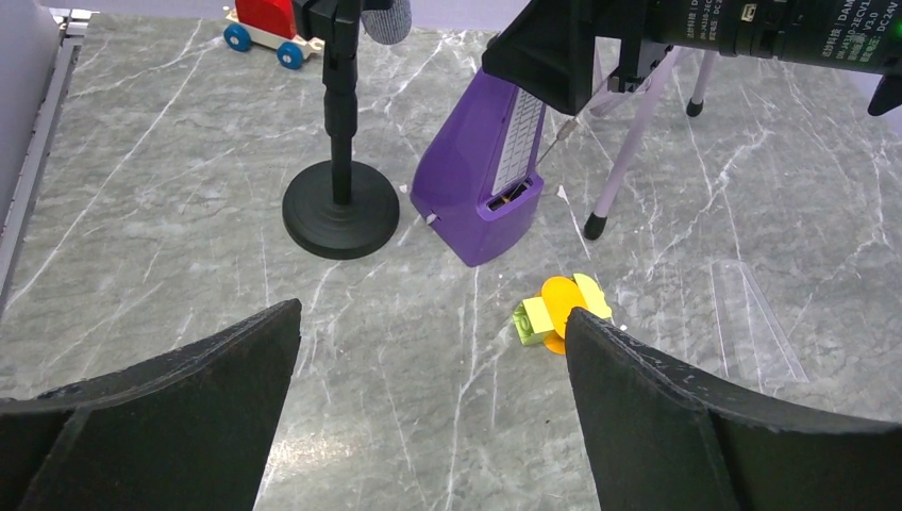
### Hey, the place where the orange-and-yellow-green block at (543,311) is: how would the tripod leg at (593,229) have to move to get there, in the camera's left/right, up/down and forward/back? Roughly is fine.
left by 7 cm, down by 8 cm, back by 8 cm

### In this frame, does nudging the purple wedge metronome right put more distance between it and the gripper?
yes

### Suppose the gripper extends 10 cm forward. Do the fingertips end up short of the point level with the purple wedge metronome?
yes

### For the purple wedge metronome to reach the orange-and-yellow-green block at (543,311), which vertical direction in the image does it need to move?
down

